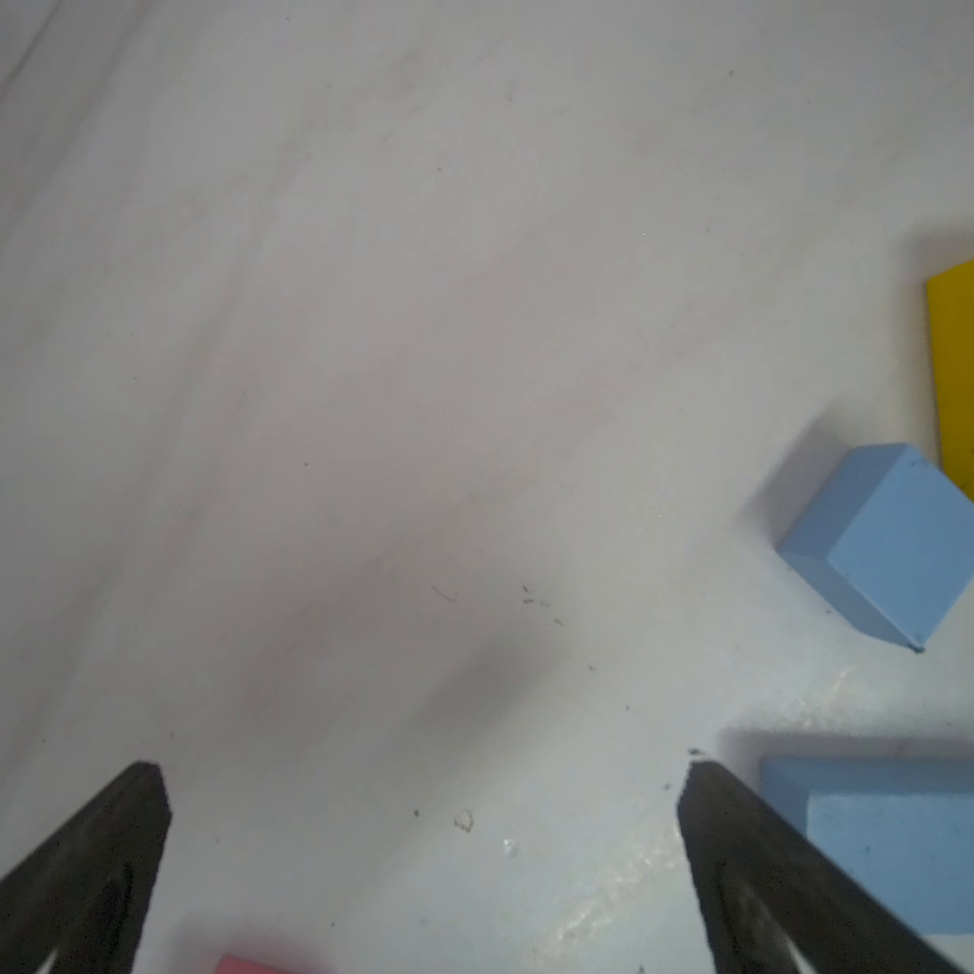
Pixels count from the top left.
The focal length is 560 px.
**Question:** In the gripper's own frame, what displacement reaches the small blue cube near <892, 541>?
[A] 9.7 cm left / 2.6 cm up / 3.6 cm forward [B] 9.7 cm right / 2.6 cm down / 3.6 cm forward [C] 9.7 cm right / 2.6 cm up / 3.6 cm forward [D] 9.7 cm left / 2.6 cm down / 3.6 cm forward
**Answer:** C

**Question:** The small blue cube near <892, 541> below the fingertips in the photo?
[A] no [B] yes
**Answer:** A

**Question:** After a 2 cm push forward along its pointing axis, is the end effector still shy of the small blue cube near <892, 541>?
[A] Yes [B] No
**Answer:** A

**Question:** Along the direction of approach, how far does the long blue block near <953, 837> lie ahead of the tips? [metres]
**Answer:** 0.010 m

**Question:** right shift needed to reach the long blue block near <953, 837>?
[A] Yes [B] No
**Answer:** A

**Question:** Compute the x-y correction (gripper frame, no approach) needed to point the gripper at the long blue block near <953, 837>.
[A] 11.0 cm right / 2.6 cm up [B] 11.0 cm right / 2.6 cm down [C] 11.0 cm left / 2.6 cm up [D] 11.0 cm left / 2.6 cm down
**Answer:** B

